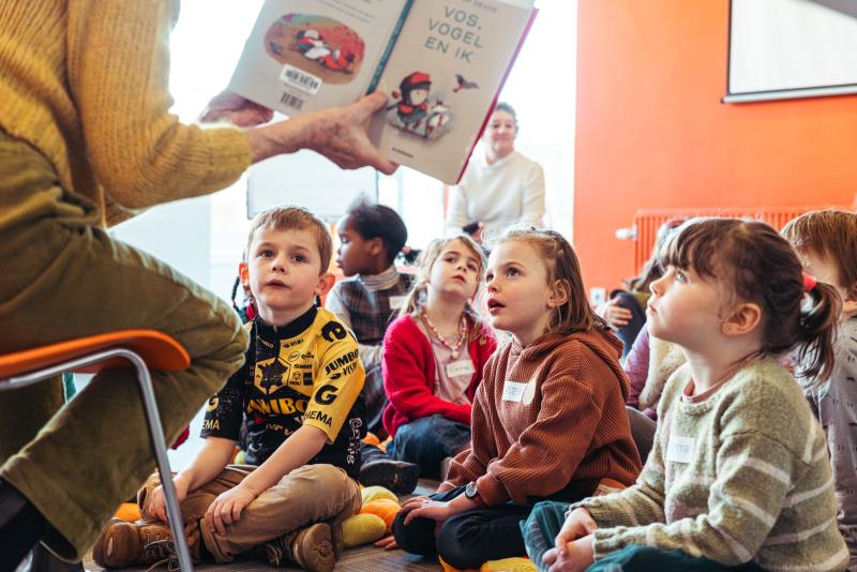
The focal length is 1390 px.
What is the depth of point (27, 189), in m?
2.04
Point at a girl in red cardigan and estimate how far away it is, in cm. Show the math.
Pixel: (435, 358)
Edges: (420, 473), (454, 238)
Size in pixels = sqrt((454 - 420)**2 + (473 - 238)**2) = 237 px
Actual size ~ 59.0 cm
Distance = focal length * actual size / size in pixels = 1390 * 59.0 / 237 = 346.0 cm
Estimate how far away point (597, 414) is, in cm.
260.4
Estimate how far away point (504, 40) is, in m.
2.36
